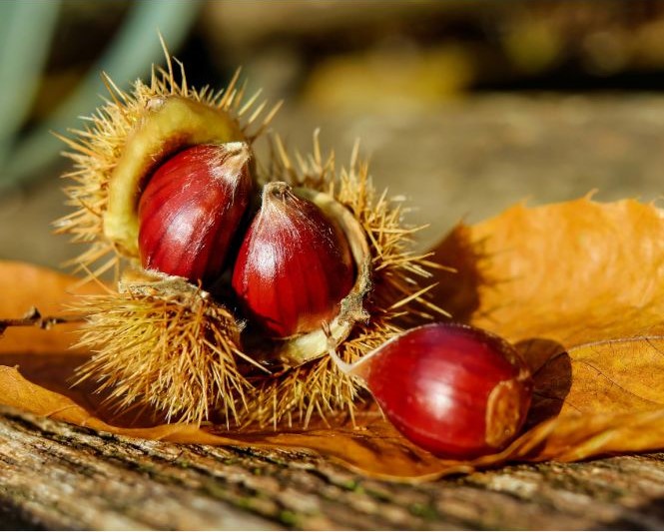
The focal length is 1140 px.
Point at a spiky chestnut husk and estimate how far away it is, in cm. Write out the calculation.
Location: (116, 237)
Opposite edges: (68, 141), (355, 383)
Size in the image = sqrt((355 - 68)**2 + (383 - 141)**2) = 375 px
Real size ~ 7.9 cm
Distance from the camera = focal length * real size / size in the image = 1140 * 7.9 / 375 = 24.0 cm
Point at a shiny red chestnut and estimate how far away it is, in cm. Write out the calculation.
Location: (448, 387)
Opposite edges: (331, 353), (526, 411)
Size in the image = sqrt((526 - 331)**2 + (411 - 353)**2) = 203 px
Real size ~ 3.7 cm
Distance from the camera = focal length * real size / size in the image = 1140 * 3.7 / 203 = 20.8 cm
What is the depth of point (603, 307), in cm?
24.5
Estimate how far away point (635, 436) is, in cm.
19.8
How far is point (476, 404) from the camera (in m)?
0.202
